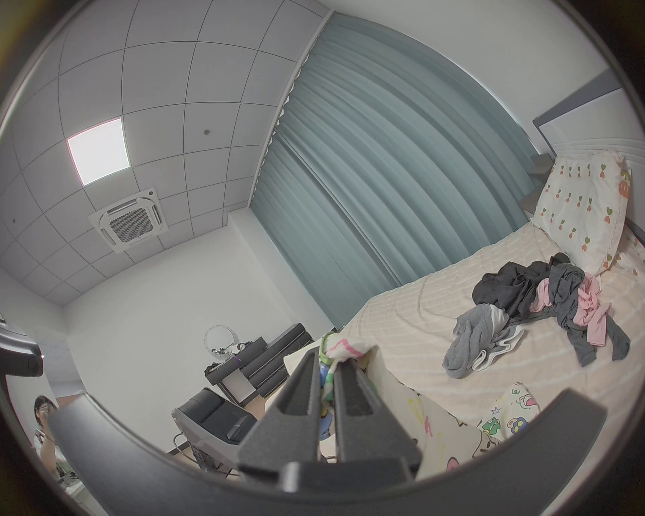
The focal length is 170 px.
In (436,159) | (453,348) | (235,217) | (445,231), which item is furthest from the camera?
(235,217)

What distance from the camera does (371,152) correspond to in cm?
141.6

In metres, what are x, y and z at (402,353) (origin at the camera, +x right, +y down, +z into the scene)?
(0.374, 0.444, 0.703)

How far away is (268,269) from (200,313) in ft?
4.525

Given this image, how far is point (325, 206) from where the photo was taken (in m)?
2.047

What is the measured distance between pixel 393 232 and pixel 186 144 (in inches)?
96.26

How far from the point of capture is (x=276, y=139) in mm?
2088

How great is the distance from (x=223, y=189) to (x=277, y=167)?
96.8cm

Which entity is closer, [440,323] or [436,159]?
[440,323]

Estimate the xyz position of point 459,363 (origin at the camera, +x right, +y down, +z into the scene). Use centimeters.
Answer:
(41.1, 31.5, 38.5)

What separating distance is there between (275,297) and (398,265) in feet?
7.142

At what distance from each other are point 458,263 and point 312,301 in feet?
7.894

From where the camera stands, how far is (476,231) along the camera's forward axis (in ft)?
3.631

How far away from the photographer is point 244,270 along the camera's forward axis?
311.0 cm

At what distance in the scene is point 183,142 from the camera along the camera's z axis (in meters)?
1.361

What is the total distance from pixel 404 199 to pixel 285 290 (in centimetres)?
227.2

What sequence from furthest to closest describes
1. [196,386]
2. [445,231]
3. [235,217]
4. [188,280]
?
[235,217] → [188,280] → [196,386] → [445,231]

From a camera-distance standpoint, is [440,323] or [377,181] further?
[377,181]

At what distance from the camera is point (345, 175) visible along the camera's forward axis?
1700mm

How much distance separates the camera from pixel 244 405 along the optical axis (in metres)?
1.982

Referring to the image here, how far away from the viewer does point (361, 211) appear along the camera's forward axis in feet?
5.783

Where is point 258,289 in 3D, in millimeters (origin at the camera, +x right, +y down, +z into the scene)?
(-1169, 577, 3073)

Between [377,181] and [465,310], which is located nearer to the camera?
[465,310]
